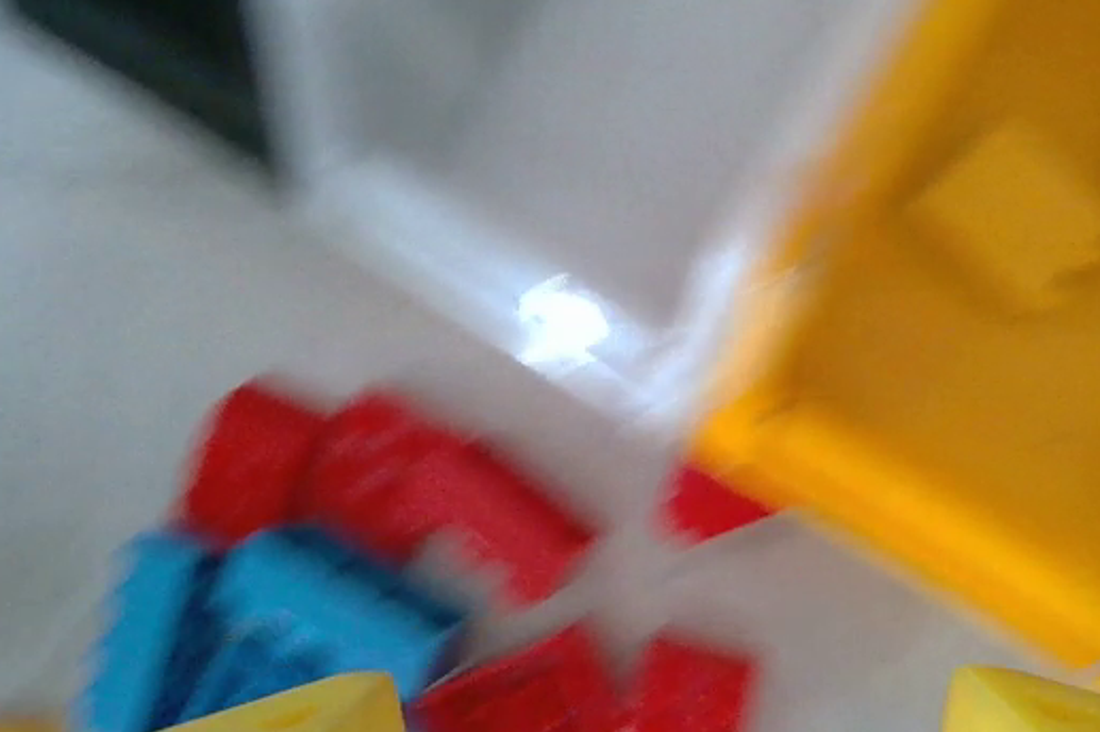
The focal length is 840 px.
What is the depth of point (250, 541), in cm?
23.6
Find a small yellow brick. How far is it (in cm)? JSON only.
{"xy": [1009, 213], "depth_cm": 20.7}
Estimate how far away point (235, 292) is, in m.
0.27
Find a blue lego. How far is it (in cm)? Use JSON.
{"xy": [162, 639], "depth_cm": 23.9}
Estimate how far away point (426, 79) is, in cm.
22.5
